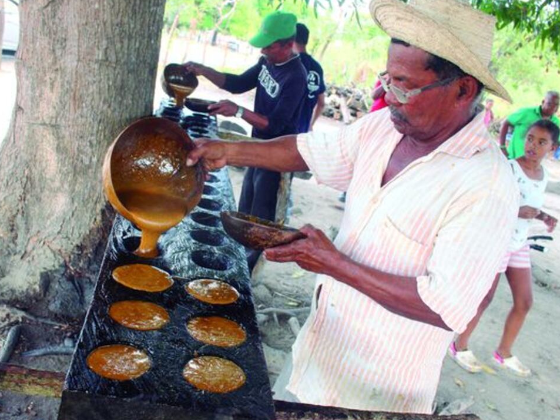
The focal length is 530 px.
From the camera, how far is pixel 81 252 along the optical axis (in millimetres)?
2913

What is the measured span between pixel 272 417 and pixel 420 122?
942 mm

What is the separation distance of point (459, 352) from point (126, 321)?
2934 millimetres

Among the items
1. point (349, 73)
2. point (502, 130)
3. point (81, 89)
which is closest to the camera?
point (81, 89)

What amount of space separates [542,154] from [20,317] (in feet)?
11.4

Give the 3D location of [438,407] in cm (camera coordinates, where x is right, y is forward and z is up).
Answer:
(97, 331, -121)

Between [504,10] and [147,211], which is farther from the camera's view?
[504,10]

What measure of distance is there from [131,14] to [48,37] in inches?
17.0

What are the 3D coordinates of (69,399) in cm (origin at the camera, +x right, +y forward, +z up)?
(-54, 135, -49)

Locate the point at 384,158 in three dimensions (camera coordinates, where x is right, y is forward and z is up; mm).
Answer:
(338, 1750, 166)

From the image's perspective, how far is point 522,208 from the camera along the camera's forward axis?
363cm

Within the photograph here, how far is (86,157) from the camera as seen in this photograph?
111 inches

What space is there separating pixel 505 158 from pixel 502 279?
4790 millimetres

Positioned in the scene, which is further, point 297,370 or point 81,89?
point 81,89

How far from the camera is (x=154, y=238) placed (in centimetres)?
215

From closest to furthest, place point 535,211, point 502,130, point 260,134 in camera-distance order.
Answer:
point 535,211
point 260,134
point 502,130

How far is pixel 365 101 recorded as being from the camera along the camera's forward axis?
52.3 feet

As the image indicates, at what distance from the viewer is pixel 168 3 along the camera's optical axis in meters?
19.5

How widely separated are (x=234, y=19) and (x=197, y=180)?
68.0 ft

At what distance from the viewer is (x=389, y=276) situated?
1555 mm

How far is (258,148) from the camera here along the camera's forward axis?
218 cm

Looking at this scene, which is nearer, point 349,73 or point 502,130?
point 502,130

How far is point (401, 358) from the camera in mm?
1730
